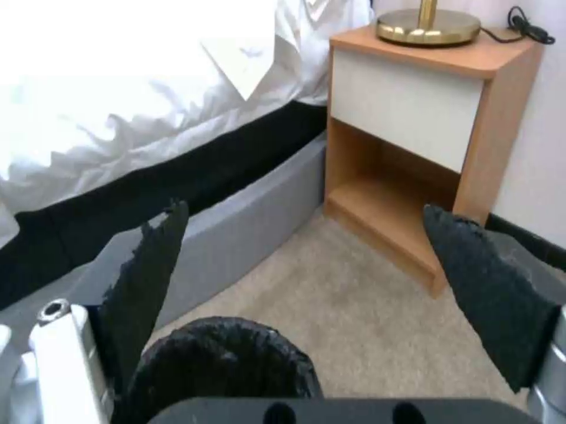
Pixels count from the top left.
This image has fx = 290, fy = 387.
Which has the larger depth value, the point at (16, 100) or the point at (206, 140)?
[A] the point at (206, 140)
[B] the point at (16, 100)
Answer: A
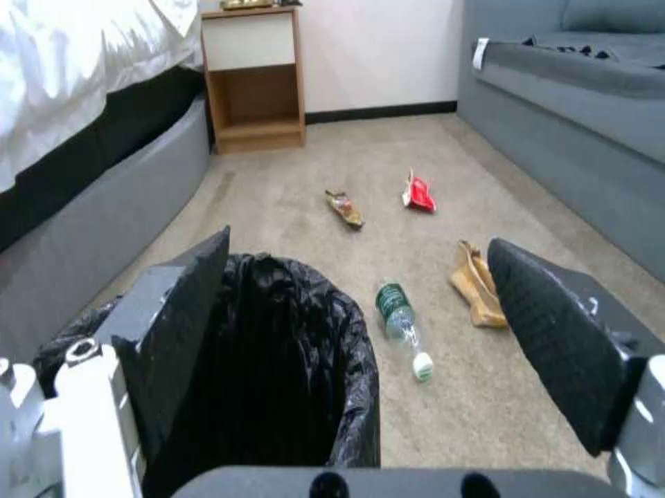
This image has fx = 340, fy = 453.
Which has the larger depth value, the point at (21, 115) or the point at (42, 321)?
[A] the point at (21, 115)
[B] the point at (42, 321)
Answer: B
